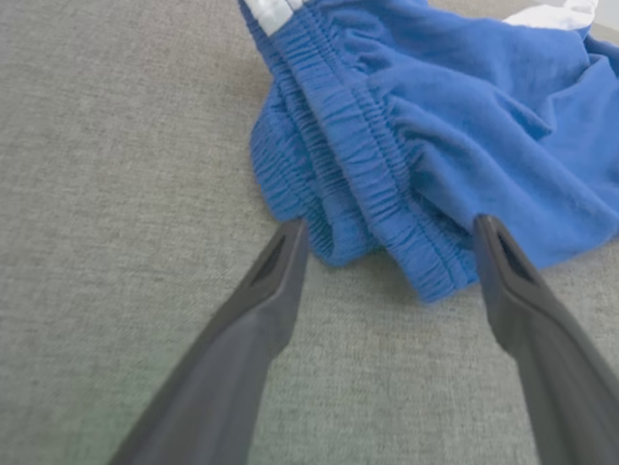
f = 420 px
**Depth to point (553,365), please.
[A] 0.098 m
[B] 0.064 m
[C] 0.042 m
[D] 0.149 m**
[B]

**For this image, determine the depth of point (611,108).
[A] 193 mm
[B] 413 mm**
[A]

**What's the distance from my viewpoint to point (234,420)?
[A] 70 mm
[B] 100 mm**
[A]

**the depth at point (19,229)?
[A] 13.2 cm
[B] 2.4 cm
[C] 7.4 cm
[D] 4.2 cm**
[A]

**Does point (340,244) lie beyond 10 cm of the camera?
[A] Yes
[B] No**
[A]

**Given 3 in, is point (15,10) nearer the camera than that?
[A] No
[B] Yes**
[A]

